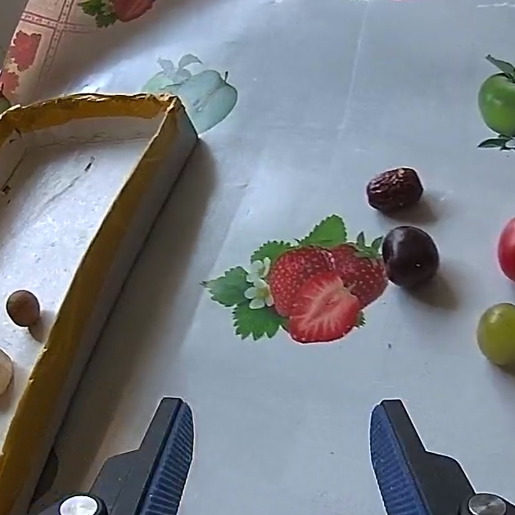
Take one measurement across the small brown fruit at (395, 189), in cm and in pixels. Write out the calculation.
Real size ≈ 2.9 cm
Opposite edges: (368, 198), (420, 181)
Size in the image = √((420 − 368)² + (198 − 181)²) = 55 px
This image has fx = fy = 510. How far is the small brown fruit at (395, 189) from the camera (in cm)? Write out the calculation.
Distance from the camera = focal length × real size / size in the image = 510 × 2.9 / 55 = 26.9 cm
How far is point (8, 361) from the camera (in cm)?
26.6
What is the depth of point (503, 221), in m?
0.238
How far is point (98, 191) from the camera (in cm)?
33.7
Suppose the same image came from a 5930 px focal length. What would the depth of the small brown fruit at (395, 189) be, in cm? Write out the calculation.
Distance from the camera = focal length × real size / size in the image = 5930 × 2.9 / 55 = 312.7 cm
